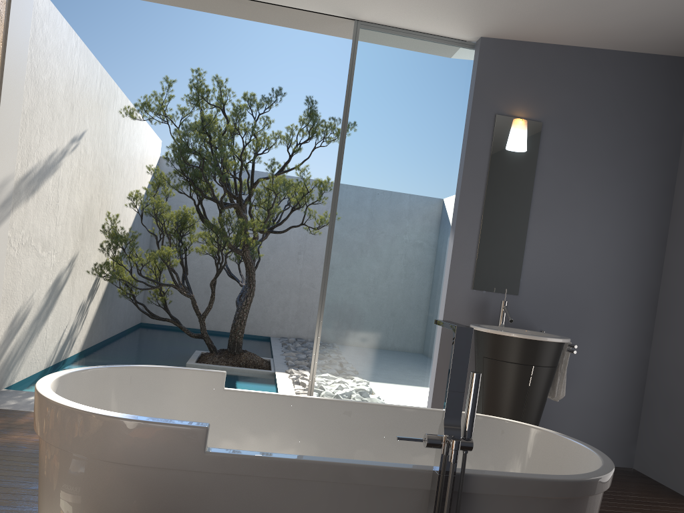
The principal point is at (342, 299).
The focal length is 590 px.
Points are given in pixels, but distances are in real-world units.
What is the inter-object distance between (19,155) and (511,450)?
394 centimetres

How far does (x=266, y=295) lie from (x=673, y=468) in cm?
703

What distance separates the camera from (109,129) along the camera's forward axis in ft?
21.5

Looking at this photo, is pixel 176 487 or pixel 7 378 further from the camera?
pixel 7 378

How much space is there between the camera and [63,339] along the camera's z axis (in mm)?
5855

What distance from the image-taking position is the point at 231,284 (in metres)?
9.95

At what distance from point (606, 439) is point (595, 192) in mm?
1873

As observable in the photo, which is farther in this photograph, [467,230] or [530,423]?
[467,230]

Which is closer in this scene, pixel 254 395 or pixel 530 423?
pixel 254 395

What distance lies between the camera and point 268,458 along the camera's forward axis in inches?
67.8

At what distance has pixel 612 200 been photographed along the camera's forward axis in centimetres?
442

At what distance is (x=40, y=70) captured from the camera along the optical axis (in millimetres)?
4503

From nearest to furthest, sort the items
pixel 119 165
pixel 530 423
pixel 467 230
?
1. pixel 530 423
2. pixel 467 230
3. pixel 119 165

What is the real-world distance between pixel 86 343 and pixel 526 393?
5.02 m

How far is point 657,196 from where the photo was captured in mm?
4464

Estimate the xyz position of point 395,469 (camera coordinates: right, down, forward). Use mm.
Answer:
(162, 511, 1776)

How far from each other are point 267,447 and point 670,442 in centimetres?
315

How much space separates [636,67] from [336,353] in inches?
121

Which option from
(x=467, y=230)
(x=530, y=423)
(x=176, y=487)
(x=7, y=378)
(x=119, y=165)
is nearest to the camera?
(x=176, y=487)

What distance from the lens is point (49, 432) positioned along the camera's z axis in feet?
5.81

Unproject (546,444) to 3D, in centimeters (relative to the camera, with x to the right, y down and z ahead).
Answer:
(88, 62, 254)

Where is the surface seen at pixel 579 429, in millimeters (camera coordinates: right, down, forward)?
(1803, 986, 4486)

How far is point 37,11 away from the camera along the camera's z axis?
4325 mm
